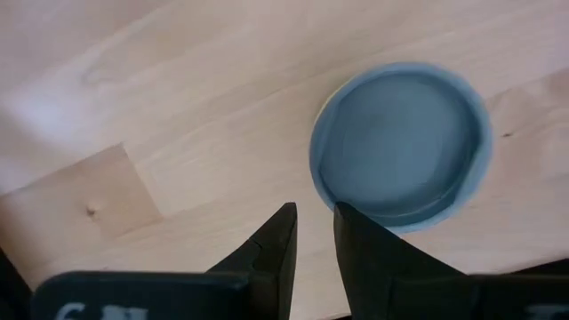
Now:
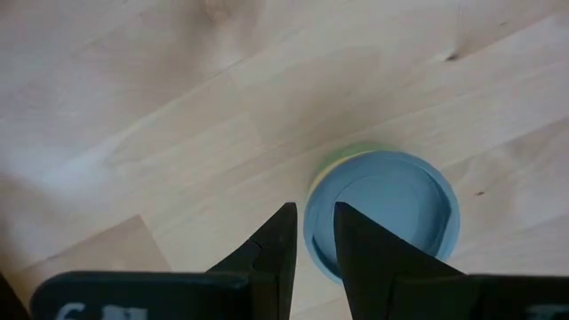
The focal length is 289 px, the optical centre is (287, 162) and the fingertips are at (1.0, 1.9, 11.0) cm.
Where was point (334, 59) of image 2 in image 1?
out of view
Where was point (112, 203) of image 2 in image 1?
[91, 128]
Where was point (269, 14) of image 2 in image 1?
out of view
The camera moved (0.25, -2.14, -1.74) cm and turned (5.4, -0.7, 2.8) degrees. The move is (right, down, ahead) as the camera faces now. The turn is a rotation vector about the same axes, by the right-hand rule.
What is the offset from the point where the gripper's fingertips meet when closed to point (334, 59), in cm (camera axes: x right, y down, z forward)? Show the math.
Match in image 1: out of view, so can't triangulate
Depth by eye ≈ 13.9 cm
Right of the camera = (x − centre x) × depth ÷ focal length = (334 − 287) × 13.9 ÷ 289 = 2.3 cm
Down from the camera = (y − centre y) × depth ÷ focal length = (59 − 162) × 13.9 ÷ 289 = -5.0 cm
From the fingertips = (right, down, depth) − fingertips = (2.3, -5.0, 13.9) − (1.0, 1.9, 11.0) = (1.3, -6.9, 2.9) cm
If I closed now, would that point be between the fingertips? no
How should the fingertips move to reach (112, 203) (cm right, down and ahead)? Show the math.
Match in image 1: (91, 128)
Lens distortion: small
Corrected for the turn = (91, 128) rotated by (-5.4, 0.7, -2.8) degrees = (96, 165)
Parallax in y = 165 − 203 = -38 px
Pixels from centre = 165 − 162 = 3 px
Depth = (focal length × move down − pixels from centre × move ahead) ÷ parallax = (289 × (-2.14) − 3 × (-1.74)) ÷ (-38) = (-618.46 − (-5.22)) ÷ (-38) = -613.24 ÷ (-38) = 16.1 cm
Right of the camera = (x − centre x) × depth ÷ focal length = (112 − 287) × 16.1 ÷ 289 = -9.7 cm
Down from the camera = (y − centre y) × depth ÷ focal length = (203 − 162) × 16.1 ÷ 289 = 2.3 cm
From the fingertips = (right, down, depth) − fingertips = (-9.7, 2.3, 16.1) − (1.0, 1.9, 11.0) = (-10.7, 0.4, 5.1) cm
If I closed now, would that point be between the fingertips? no
